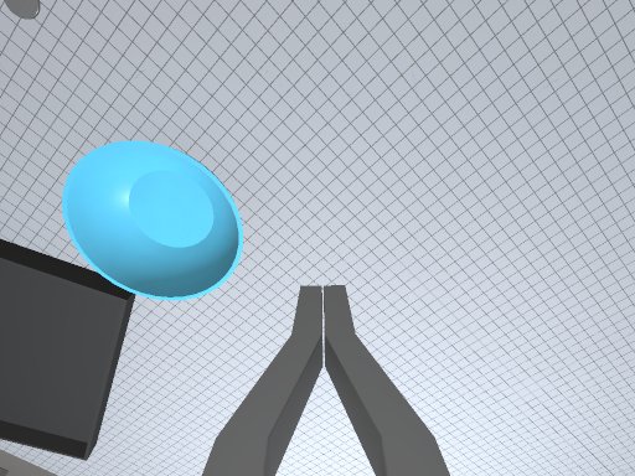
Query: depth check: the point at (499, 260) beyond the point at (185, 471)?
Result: No.
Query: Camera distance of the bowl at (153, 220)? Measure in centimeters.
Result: 26.0
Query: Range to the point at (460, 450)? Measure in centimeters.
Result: 38.8
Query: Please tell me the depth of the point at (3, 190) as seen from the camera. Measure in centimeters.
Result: 25.5
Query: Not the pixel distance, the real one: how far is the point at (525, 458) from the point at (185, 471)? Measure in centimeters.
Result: 37.6
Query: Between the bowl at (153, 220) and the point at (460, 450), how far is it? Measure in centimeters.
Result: 38.2
